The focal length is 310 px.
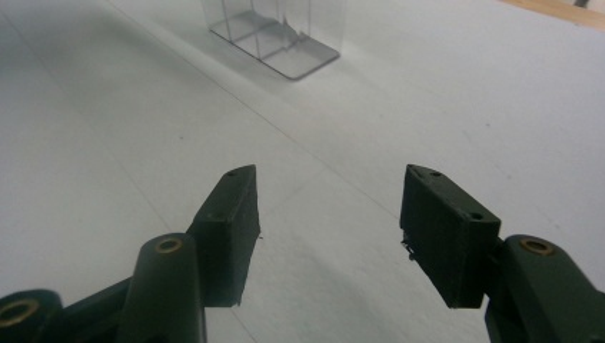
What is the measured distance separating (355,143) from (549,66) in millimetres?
190

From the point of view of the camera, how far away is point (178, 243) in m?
0.07

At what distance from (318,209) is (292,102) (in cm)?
9.4

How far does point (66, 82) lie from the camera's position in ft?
0.82

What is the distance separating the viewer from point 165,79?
251mm

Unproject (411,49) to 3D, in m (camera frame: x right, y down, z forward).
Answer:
(0.096, -0.108, 0.272)

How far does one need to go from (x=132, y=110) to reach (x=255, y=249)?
0.486 ft

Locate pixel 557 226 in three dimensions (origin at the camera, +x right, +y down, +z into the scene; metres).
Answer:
(0.137, 0.030, 0.165)

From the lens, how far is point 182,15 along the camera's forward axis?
1.062 feet

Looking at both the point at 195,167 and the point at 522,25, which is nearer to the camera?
the point at 195,167

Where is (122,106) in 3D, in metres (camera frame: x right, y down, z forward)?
(-0.134, -0.049, 0.231)

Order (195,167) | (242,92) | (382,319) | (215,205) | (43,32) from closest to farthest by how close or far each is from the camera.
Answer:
(215,205) < (382,319) < (195,167) < (242,92) < (43,32)

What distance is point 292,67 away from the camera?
257mm

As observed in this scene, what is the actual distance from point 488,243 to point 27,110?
299 millimetres

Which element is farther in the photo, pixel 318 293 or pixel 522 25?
pixel 522 25

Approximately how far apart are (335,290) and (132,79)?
0.23 meters

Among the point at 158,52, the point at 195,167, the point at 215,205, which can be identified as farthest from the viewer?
the point at 158,52

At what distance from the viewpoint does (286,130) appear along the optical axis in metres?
0.21

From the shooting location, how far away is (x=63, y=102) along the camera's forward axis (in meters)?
0.23

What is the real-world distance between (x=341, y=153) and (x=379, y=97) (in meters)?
0.06

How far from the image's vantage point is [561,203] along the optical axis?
0.17 m

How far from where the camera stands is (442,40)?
0.28 meters

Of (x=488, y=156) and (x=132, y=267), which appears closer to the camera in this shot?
(x=132, y=267)
